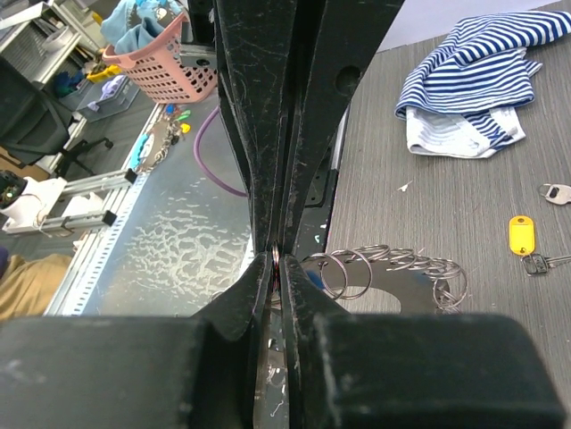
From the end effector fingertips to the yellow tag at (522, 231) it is 34.8 centimetres.
